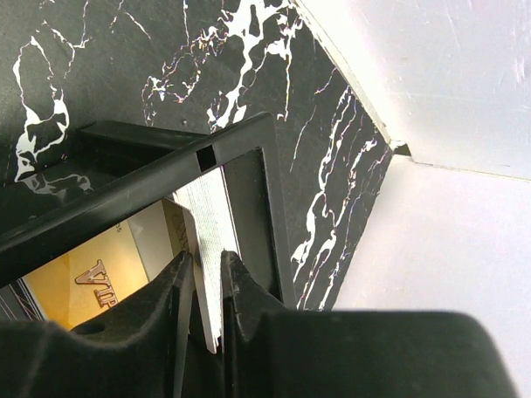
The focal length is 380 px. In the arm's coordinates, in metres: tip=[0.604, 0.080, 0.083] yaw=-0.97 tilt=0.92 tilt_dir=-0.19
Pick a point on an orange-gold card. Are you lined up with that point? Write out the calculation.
Orange-gold card: at (80, 284)
Where the gripper would land if lowered vertically: (153, 236)
Gap right in the image: about -0.031 m
Gap up in the image: about -0.017 m
Image right, in the arm's axes = (cos(yaw), sin(yaw)) = (cos(-0.97), sin(-0.97)) = (0.565, -0.825)
Image up, in the arm's axes = (-sin(yaw), cos(yaw)) = (0.825, 0.565)
Move = gap right * image right + gap up * image up = -0.031 * (0.565, -0.825) + (-0.017) * (0.825, 0.565) = (-0.032, 0.016) m
Goal = tip + move = (0.604, 0.080) + (-0.032, 0.016) = (0.572, 0.096) m
Length of the move = sqrt((-0.032)^2 + 0.016^2) = 0.036 m
Lined up (within 0.02 m)? 0.036 >= 0.02, so no
